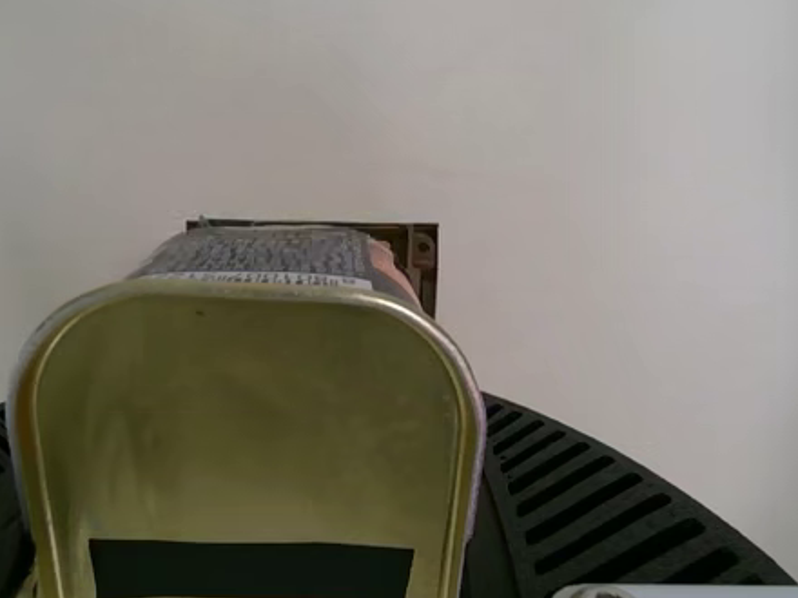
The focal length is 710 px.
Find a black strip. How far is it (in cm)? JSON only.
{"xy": [249, 573], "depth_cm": 9.6}
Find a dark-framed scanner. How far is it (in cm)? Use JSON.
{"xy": [425, 247], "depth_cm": 16.0}
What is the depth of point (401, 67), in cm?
15.0
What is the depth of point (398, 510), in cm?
9.2
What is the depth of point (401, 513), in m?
0.092
